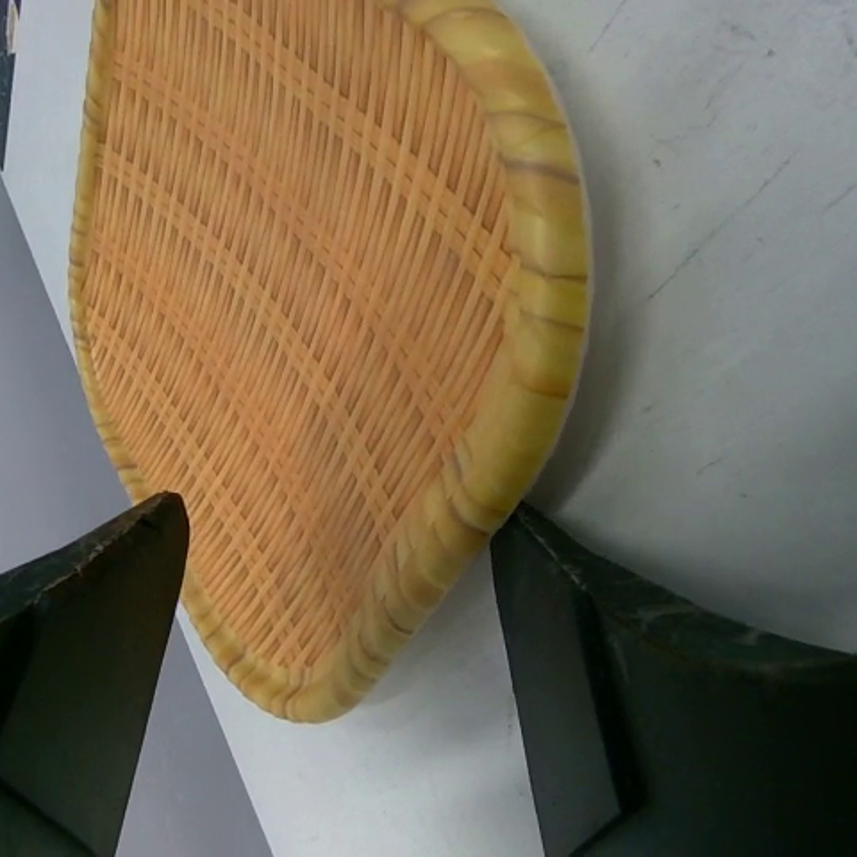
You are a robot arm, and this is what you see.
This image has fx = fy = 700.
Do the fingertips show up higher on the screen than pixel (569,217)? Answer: No.
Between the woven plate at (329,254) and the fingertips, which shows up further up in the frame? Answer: The woven plate at (329,254).
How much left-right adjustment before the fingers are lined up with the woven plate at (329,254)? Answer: Left: 0.3 centimetres.
